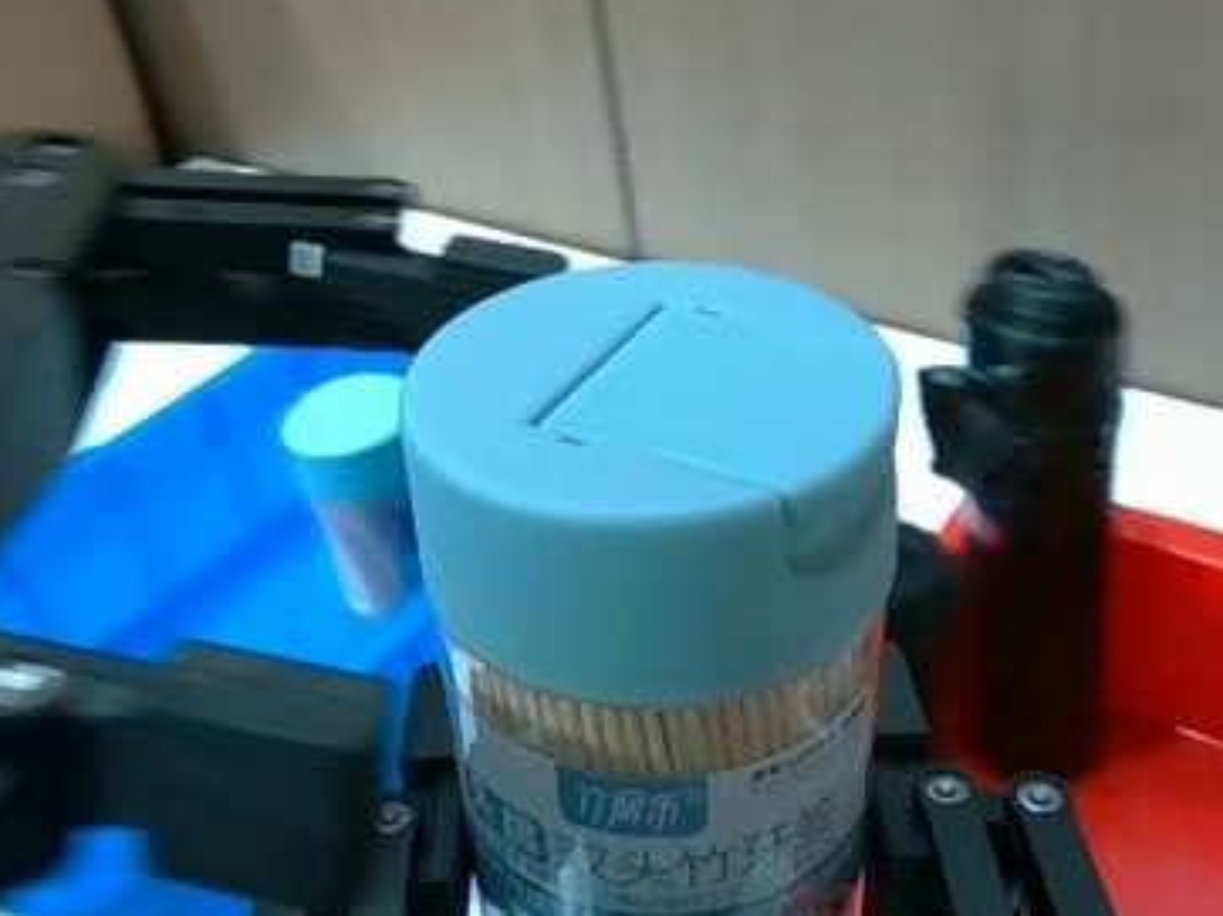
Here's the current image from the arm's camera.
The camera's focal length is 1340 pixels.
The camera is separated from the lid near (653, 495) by 106 mm.
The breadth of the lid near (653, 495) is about 41 mm.
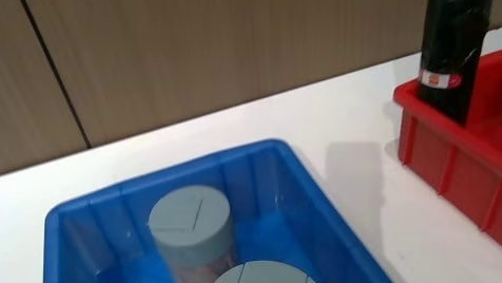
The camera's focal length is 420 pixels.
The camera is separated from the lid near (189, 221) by 238 mm.
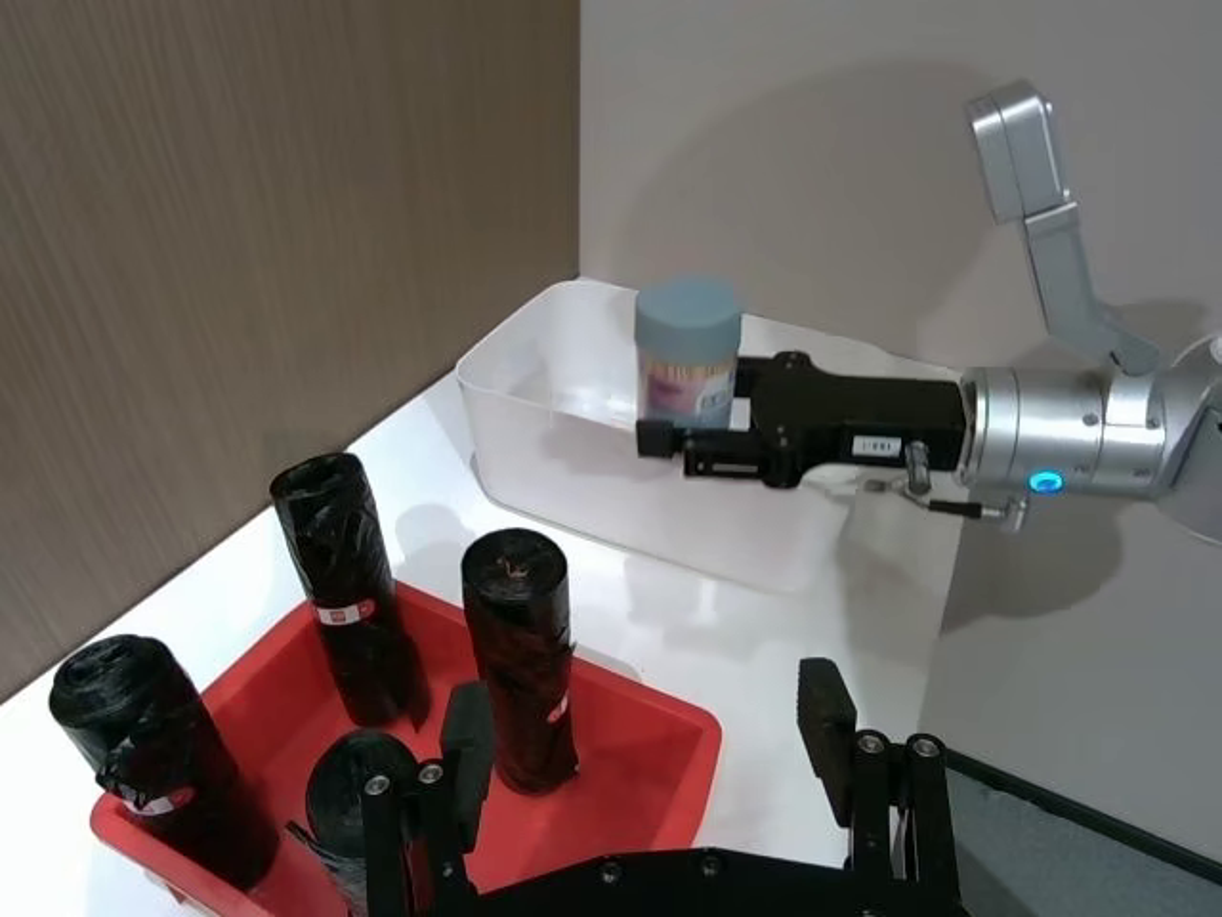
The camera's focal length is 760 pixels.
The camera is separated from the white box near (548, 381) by 689 mm.
